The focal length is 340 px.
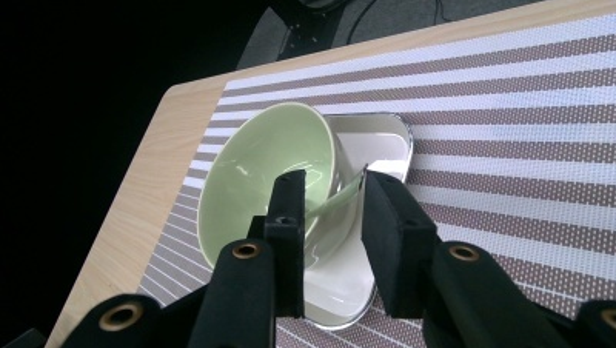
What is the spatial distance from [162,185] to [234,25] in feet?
4.071

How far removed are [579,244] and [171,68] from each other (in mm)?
1332

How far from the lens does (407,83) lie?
0.264 m

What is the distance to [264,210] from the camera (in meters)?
0.273

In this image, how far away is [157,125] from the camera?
545mm

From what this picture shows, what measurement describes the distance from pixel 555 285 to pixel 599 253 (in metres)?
0.024

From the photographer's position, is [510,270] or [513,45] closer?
[510,270]

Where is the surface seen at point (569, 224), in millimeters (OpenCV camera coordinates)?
(130, 25, 168)

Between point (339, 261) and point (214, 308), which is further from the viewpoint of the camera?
point (339, 261)

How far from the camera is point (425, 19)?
1.211 meters

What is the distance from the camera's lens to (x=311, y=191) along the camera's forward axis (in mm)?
260

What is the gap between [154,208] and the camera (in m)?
0.438

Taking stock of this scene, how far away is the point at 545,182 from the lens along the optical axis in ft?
0.595

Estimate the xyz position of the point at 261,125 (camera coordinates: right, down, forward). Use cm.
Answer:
(-3.6, -3.7, 25.4)

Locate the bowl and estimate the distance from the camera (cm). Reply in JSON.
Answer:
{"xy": [261, 157], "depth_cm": 26.8}

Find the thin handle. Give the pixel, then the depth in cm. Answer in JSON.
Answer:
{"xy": [344, 193], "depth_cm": 18.8}

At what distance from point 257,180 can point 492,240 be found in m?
0.170

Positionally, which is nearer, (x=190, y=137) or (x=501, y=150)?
(x=501, y=150)

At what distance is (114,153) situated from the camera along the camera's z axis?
109.9 centimetres
